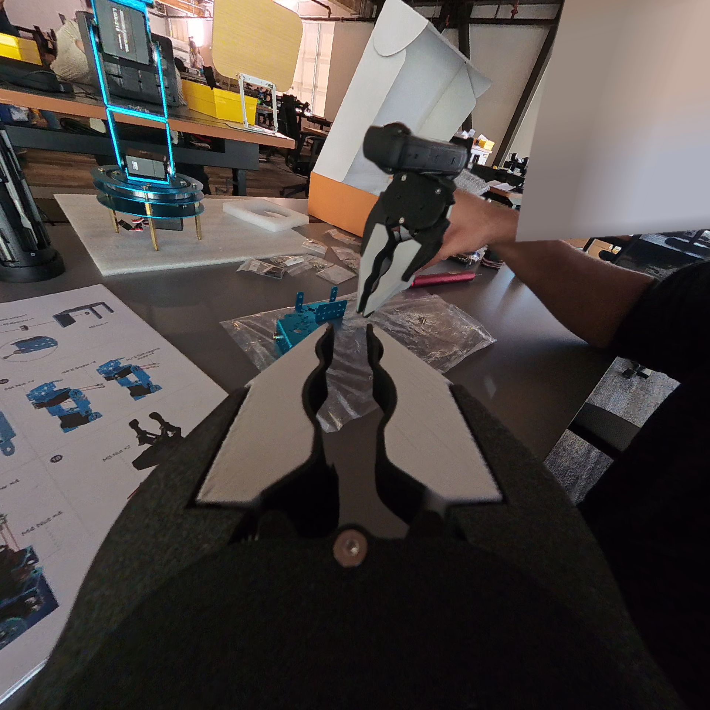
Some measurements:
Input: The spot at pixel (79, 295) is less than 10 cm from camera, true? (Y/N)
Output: N.
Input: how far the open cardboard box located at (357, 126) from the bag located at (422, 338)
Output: It's about 43.6 cm.
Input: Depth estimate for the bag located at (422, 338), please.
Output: 37.0 cm, roughly.
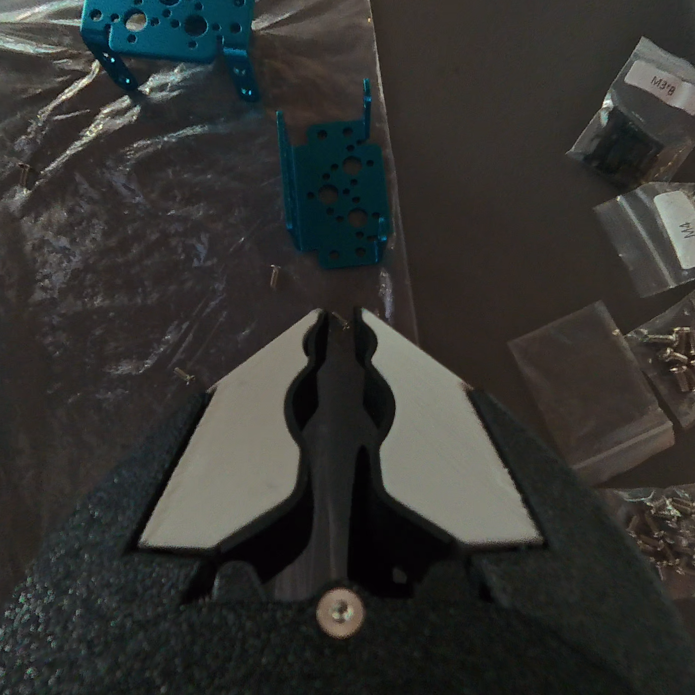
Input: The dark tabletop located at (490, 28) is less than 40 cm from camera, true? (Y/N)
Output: Y.
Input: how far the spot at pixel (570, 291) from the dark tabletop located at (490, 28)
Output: It's about 11.3 cm.
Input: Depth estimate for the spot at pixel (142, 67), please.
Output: 16.7 cm, roughly.
